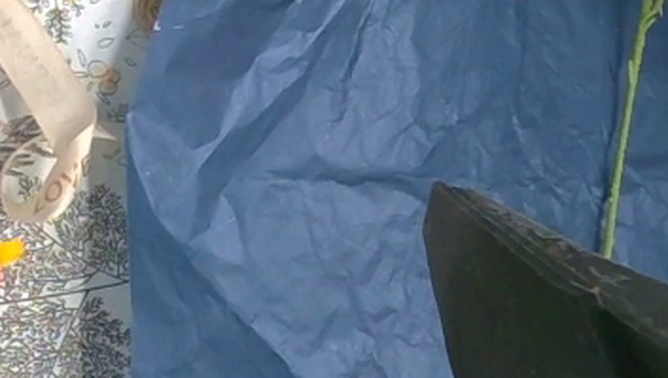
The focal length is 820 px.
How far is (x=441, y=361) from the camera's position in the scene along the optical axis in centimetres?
44.9

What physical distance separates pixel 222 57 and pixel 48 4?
86 millimetres

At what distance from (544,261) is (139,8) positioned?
1.039 feet

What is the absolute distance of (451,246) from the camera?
0.457 feet

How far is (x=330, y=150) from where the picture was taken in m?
0.43

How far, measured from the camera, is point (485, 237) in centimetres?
12.3

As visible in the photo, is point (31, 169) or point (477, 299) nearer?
point (477, 299)

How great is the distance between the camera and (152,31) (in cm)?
38.6

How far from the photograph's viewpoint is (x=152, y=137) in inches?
13.69

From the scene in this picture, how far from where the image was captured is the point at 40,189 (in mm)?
317

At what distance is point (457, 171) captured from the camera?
1.572ft

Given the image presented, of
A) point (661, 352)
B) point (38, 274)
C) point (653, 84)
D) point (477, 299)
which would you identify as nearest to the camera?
point (661, 352)

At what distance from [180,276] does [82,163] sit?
0.07 metres

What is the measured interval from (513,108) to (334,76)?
0.14 metres

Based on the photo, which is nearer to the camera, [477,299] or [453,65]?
[477,299]

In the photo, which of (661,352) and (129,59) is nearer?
(661,352)

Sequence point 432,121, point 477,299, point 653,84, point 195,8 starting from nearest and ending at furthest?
point 477,299
point 195,8
point 432,121
point 653,84

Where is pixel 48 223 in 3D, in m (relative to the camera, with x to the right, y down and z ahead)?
(-0.124, 0.016, 0.342)

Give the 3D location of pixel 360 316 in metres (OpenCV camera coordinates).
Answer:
(0.011, 0.063, 0.426)

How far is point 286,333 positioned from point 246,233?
0.05 m

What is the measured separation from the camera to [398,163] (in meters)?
0.46

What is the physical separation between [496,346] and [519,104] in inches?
16.38

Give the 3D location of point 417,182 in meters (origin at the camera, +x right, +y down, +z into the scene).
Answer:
(0.044, -0.005, 0.458)
